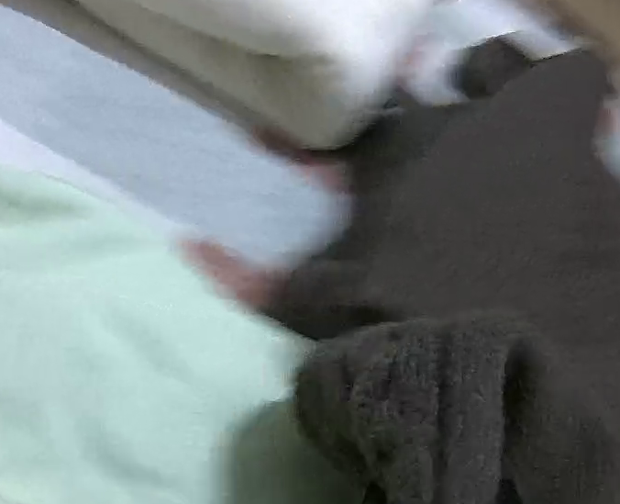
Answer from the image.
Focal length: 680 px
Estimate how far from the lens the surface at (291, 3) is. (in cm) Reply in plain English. The surface at (291, 3) sits about 30.8 centimetres away.
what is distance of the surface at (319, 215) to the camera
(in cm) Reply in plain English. Its depth is about 34.0 centimetres.
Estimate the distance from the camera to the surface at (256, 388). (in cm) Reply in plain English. Maybe 23.5 centimetres.
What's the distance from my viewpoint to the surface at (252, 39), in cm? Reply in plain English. Estimated at 30.8 centimetres.
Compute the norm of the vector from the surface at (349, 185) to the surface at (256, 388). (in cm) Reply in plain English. ~15.1 centimetres
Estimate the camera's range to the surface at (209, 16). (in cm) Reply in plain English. 30.6 centimetres, roughly.
